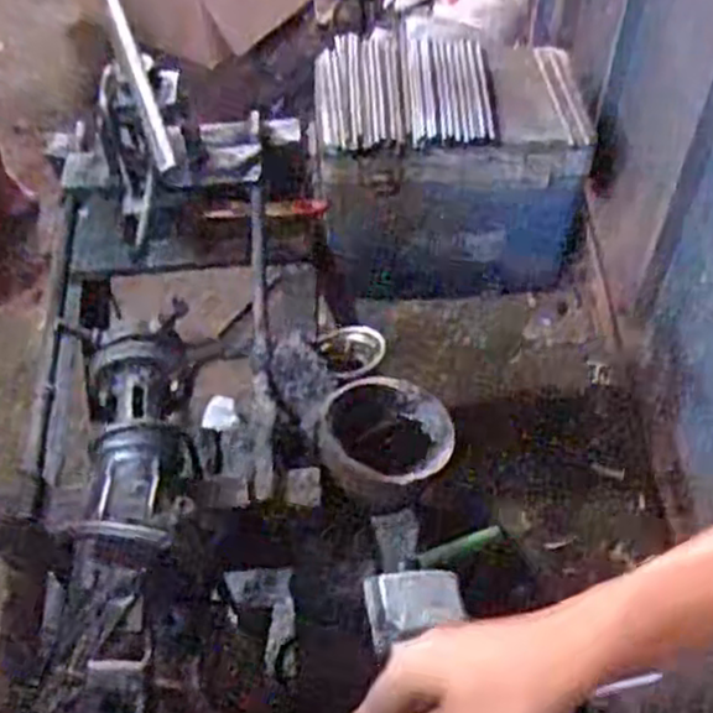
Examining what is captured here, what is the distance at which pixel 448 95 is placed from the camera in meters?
1.655

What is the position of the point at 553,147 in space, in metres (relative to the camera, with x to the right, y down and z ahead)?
(0.357, -0.370, 1.648)

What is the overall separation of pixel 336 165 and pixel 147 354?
0.924 metres

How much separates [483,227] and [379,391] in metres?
1.014

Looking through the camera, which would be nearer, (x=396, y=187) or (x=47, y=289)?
(x=396, y=187)

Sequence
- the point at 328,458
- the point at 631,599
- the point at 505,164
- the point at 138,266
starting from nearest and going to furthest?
1. the point at 631,599
2. the point at 328,458
3. the point at 138,266
4. the point at 505,164

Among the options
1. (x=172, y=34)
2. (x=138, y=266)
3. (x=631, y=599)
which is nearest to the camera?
(x=631, y=599)

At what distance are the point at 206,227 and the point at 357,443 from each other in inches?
14.24

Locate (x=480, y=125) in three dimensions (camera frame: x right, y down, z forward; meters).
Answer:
(0.219, -0.397, 1.608)

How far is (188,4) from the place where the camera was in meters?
2.527

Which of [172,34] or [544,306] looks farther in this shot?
[172,34]

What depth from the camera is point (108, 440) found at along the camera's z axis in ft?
2.468

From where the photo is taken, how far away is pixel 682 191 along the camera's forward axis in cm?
128.5

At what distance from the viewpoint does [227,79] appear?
2553 millimetres

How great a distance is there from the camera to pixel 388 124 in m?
1.654

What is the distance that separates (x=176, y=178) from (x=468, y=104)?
0.771 metres

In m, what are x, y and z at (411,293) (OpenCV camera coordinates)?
(0.120, -0.131, 1.944)

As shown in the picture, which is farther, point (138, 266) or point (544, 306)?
point (544, 306)

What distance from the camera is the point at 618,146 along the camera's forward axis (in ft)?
5.777

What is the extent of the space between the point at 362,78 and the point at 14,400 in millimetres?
1019

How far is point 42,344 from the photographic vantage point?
6.727 feet

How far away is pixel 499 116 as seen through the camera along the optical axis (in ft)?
5.387

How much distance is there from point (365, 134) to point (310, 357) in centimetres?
82.8
